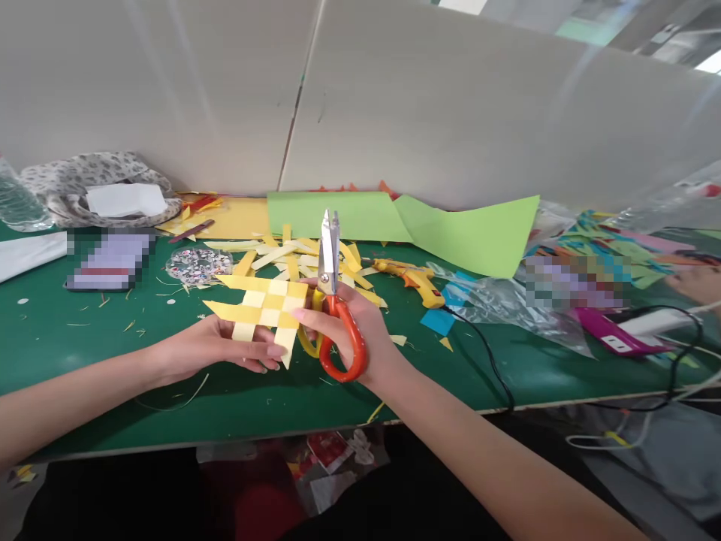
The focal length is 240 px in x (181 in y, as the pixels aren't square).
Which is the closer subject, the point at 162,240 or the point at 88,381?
the point at 88,381

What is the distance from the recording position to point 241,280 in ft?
0.694

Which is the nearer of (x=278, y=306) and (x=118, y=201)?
(x=278, y=306)

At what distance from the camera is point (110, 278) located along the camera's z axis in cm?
23.0

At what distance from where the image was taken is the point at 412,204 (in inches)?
25.58

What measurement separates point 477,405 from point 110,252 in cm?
54.7

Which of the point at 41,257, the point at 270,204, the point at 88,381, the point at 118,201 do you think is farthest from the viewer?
the point at 270,204

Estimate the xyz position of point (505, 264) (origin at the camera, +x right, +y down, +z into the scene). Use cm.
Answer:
(25.0, -1.5, 56.3)

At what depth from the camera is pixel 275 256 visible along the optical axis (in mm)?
379

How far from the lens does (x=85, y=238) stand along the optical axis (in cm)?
24.1

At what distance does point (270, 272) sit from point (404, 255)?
279 millimetres

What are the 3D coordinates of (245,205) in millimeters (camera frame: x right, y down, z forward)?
(-248, -197, 483)

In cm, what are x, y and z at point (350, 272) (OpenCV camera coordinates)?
(-1.7, 0.5, 41.9)

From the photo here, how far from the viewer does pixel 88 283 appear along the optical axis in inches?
8.33

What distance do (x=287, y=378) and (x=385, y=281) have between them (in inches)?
10.34

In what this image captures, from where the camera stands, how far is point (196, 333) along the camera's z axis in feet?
0.584

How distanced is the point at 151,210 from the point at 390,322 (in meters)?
0.468

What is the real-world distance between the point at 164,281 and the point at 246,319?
18.1 cm

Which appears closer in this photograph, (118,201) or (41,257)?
(41,257)

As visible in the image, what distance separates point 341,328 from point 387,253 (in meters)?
0.348

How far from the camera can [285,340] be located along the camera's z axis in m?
0.205

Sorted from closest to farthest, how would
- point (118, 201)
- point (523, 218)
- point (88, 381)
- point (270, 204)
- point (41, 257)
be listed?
1. point (88, 381)
2. point (41, 257)
3. point (118, 201)
4. point (270, 204)
5. point (523, 218)

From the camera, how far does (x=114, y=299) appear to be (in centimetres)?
21.8
